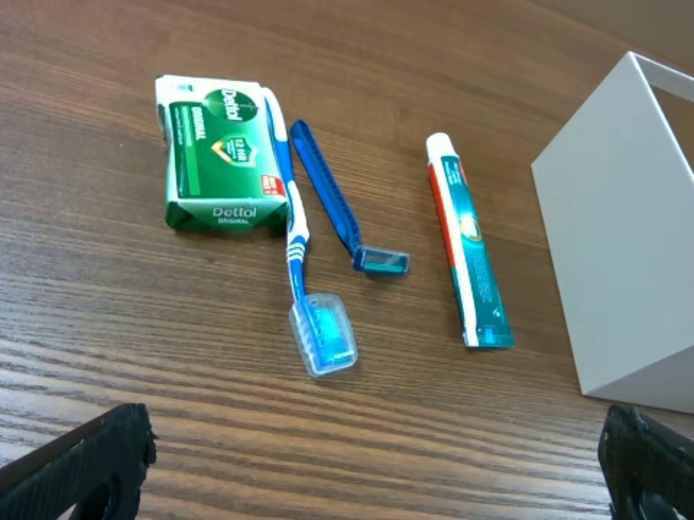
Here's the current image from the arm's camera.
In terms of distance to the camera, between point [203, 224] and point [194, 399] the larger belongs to point [203, 224].
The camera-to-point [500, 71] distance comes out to 16.6 inches.
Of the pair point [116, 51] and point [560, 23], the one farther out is point [560, 23].
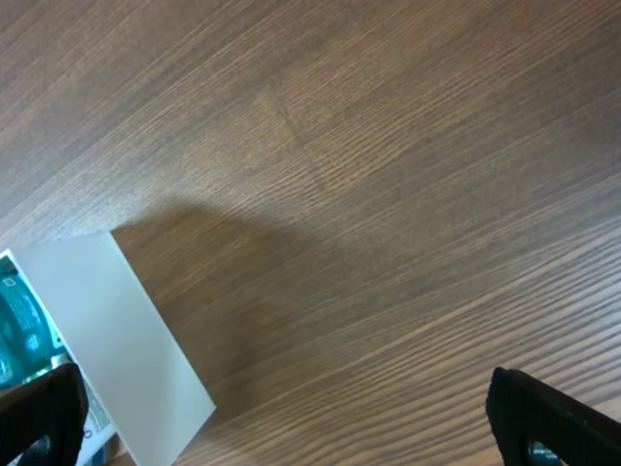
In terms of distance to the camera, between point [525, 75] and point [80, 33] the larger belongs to point [80, 33].
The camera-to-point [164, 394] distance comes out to 12.7 inches.
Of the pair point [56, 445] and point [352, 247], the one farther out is point [352, 247].
